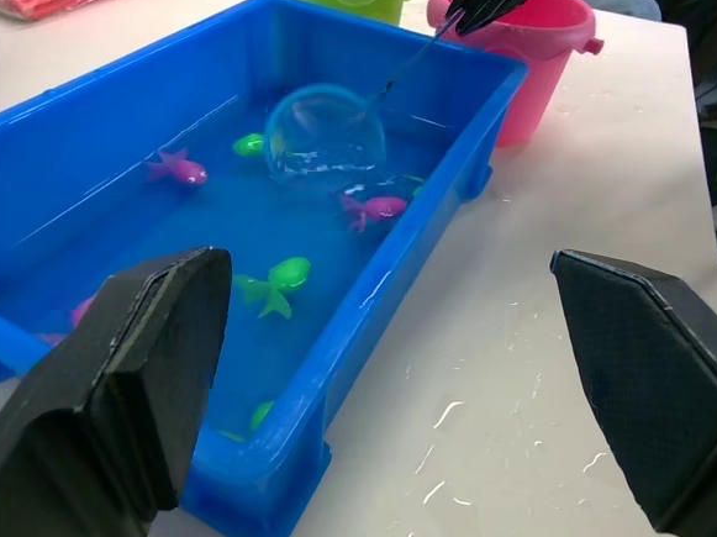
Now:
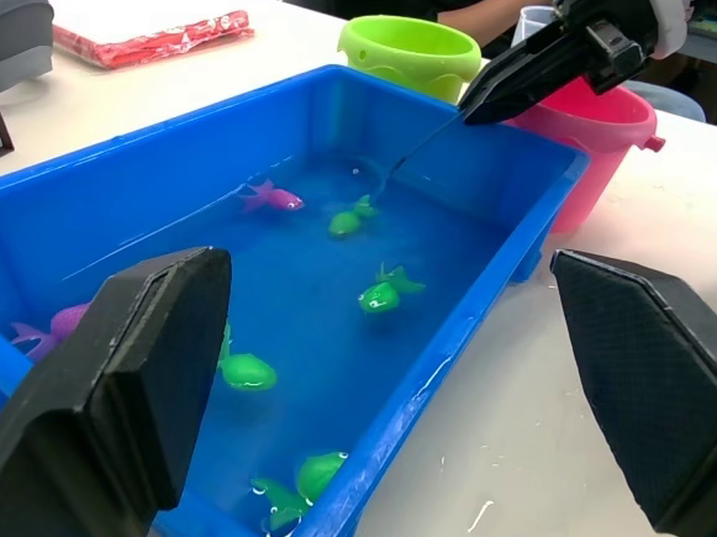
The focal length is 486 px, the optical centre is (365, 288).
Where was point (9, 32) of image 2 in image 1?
out of view
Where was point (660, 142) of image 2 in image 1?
[599, 44]
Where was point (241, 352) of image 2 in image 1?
hidden
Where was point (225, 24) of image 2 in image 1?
out of view
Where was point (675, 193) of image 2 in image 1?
[624, 98]
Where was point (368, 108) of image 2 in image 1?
[307, 36]
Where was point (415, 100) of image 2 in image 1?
[353, 23]
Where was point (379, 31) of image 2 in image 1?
out of view
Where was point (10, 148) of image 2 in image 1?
out of view
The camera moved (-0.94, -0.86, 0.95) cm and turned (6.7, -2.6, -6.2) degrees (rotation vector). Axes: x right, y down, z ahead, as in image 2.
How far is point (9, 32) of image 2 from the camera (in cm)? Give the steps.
In image 1: out of view, so can't triangulate
Depth by eye ~ 40.3 cm
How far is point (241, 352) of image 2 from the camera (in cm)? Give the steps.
In image 1: hidden, so can't triangulate
Depth by eye ~ 22.1 cm
